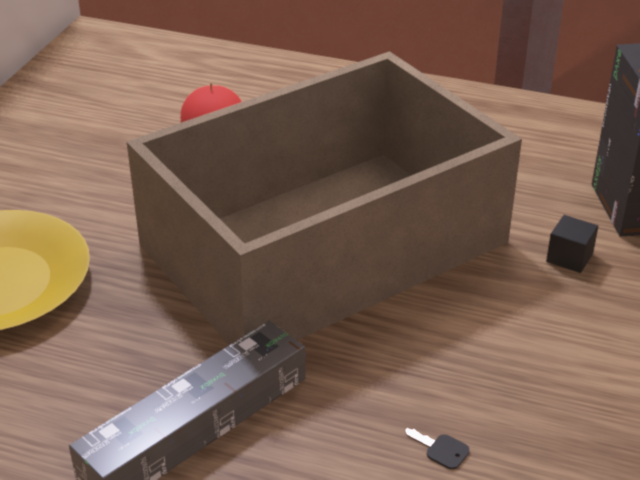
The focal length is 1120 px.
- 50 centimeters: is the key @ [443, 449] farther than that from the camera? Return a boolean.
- true
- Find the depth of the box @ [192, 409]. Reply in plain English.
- Seen from the camera, the box @ [192, 409] lies at a depth of 86.6 centimeters.
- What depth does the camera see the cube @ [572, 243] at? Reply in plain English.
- The picture puts the cube @ [572, 243] at a depth of 104.2 centimeters.
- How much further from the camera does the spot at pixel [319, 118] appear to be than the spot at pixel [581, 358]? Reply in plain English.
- With the spot at pixel [581, 358] set to zero depth, the spot at pixel [319, 118] sits at 16.1 centimeters.
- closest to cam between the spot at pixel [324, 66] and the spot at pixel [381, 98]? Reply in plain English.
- Between the spot at pixel [324, 66] and the spot at pixel [381, 98], the one closer to the camera is the spot at pixel [381, 98].
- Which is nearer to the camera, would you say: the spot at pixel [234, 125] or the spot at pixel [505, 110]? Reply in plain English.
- Between the spot at pixel [234, 125] and the spot at pixel [505, 110], the lens is nearest to the spot at pixel [234, 125].
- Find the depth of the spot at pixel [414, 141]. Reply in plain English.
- Relative to the camera, the spot at pixel [414, 141] sits at a depth of 115.2 centimeters.
